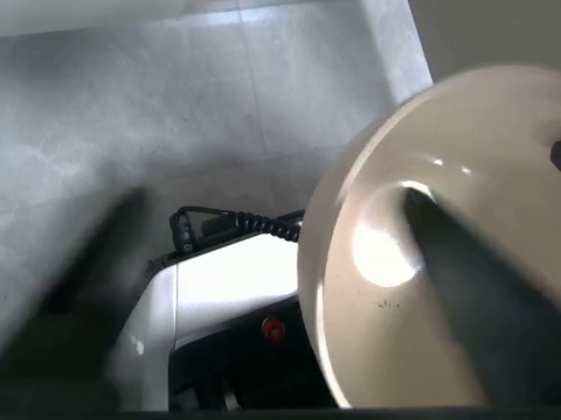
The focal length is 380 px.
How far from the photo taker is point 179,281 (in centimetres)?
42.2

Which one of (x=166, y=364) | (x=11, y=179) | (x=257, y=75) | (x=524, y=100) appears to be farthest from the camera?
(x=257, y=75)

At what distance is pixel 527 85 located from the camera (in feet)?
0.502

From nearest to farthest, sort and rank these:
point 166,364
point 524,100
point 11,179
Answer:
point 524,100
point 166,364
point 11,179

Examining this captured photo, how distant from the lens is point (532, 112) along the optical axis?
0.160 metres

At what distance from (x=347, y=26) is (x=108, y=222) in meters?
0.557

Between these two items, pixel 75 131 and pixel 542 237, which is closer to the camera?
pixel 542 237

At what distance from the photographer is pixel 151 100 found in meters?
0.609

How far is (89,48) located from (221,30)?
214 millimetres

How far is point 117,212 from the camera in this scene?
23.97 inches

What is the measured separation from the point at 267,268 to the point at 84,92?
404 millimetres

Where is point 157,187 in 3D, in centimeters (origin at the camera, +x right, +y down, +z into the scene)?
(-21.0, -3.9, 62.7)

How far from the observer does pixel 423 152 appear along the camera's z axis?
0.582 feet

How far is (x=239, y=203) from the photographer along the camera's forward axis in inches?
26.67

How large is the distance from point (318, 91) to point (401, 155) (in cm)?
57.1

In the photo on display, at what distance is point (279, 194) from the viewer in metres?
0.705

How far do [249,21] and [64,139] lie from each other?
365 millimetres

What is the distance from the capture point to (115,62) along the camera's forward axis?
58.2cm

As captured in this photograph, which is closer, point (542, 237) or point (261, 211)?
point (542, 237)

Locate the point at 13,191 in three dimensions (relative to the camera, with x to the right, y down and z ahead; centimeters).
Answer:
(-41.5, -2.8, 55.1)

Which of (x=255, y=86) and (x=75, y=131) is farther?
(x=255, y=86)

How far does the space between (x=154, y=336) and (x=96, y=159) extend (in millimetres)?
321

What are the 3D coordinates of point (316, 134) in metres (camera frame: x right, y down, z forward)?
(0.063, -0.141, 0.719)
